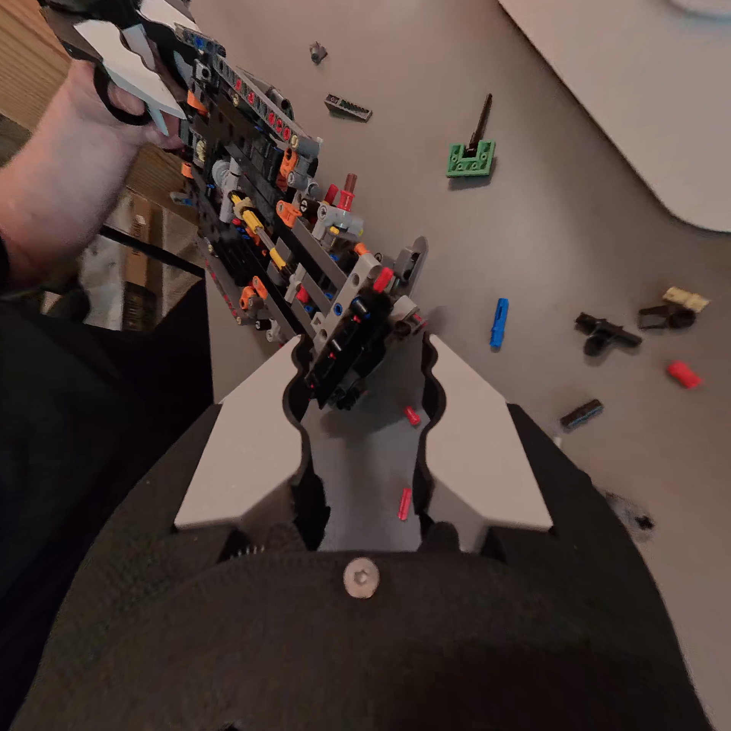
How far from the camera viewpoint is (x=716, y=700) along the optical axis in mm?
98

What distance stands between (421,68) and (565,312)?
7.84 inches

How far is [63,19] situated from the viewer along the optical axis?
0.231 metres

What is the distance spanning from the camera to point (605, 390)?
0.419 feet

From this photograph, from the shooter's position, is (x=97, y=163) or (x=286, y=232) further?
(x=97, y=163)

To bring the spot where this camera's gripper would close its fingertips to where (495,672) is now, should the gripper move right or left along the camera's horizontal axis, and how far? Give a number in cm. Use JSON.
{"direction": "right", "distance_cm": 1.7}

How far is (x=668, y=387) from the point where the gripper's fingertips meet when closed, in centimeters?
12.3

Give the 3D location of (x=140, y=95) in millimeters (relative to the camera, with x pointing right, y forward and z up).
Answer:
(-171, 234, 206)

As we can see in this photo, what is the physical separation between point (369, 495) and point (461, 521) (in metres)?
0.117

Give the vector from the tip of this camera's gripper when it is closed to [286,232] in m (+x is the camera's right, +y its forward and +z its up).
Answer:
(-0.043, 0.014, 0.057)

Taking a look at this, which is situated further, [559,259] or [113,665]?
[559,259]

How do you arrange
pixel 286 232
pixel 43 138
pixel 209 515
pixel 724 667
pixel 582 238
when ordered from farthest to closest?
pixel 43 138
pixel 286 232
pixel 582 238
pixel 724 667
pixel 209 515

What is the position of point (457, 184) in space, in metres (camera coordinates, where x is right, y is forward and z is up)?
(0.054, 0.181, 0.107)

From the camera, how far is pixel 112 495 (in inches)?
9.76

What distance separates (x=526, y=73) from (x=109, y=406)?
0.389 meters

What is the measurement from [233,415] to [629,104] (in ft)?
0.697

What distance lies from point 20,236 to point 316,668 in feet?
1.835

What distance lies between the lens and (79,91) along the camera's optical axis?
0.937 feet

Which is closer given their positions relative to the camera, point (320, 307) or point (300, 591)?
point (300, 591)

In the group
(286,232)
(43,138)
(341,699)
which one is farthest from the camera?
(43,138)

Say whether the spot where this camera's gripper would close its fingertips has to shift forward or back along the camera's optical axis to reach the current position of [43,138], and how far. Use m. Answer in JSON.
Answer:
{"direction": "forward", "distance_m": 0.175}

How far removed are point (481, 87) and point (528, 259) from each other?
11.8 cm

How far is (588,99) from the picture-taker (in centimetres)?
14.9

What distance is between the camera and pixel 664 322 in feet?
0.390

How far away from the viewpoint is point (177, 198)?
27.4 cm

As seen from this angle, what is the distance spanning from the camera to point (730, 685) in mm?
97

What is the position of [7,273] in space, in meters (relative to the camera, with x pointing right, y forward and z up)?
(-0.428, 0.367, 0.110)
